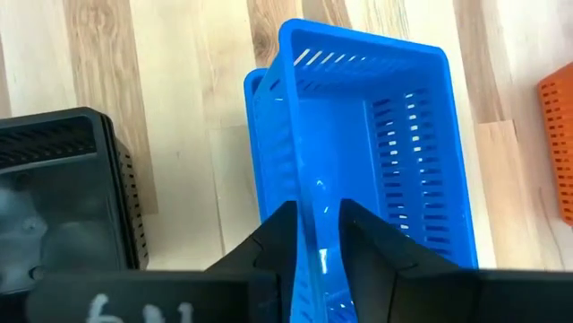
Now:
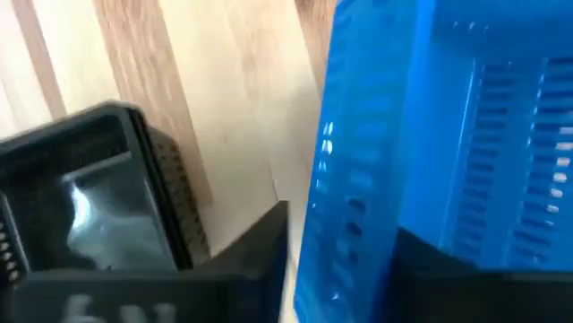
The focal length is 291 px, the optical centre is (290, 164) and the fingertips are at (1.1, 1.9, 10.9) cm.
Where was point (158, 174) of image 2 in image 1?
[119, 178]
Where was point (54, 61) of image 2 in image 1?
[6, 57]
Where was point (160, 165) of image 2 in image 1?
[120, 170]
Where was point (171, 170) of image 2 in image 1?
[126, 176]
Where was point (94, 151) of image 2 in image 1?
[55, 148]
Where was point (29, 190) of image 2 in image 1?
out of view
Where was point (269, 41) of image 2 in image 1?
[229, 79]
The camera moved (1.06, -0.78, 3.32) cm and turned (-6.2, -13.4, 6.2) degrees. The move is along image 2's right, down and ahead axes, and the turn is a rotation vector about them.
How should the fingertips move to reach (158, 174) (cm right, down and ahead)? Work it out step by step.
Match in image 1: (119, 178)
Lens distortion: small
Corrected for the turn = (119, 178) rotated by (6.2, 13.4, -6.2) degrees = (202, 160)
Disparity in x = 202 - 158 = 44 px
Pixels from centre = 202 - 290 = -88 px
Depth = (focal length * move right - pixels from centre * move ahead) / disparity = (291 * 1.06 - (-88) * 3.32) / 44 = (308.46 - (-292.16)) / 44 = 600.62 / 44 = 13.7 cm
Right of the camera = (x - centre x) * depth / focal length = (158 - 290) * 13.7 / 291 = -6.2 cm
Down from the camera = (y - centre y) * depth / focal length = (174 - 164) * 13.7 / 291 = 0.5 cm
From the fingertips = (right, down, depth) - fingertips = (-6.2, 0.5, 13.7) - (1.1, 1.9, 10.9) = (-7.3, -1.4, 2.8) cm
Would the fingertips close on that exact spot? no
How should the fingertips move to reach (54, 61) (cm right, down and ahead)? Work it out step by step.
Match in image 1: (6, 57)
Lens distortion: small
Corrected for the turn = (6, 57) rotated by (6.2, 13.4, -6.2) degrees = (99, 66)
Disparity in x = 99 - 54 = 45 px
Pixels from centre = 99 - 290 = -191 px
Depth = (focal length * move right - pixels from centre * move ahead) / disparity = (291 * 1.06 - (-191) * 3.32) / 45 = (308.46 - (-634.12)) / 45 = 942.58 / 45 = 20.9 cm
Right of the camera ~ -17.2 cm
Down from the camera ~ -7.5 cm
From the fingertips = (right, down, depth) - fingertips = (-17.2, -7.5, 20.9) - (1.1, 1.9, 10.9) = (-18.3, -9.4, 10.0) cm
Would the fingertips close on that exact spot? no
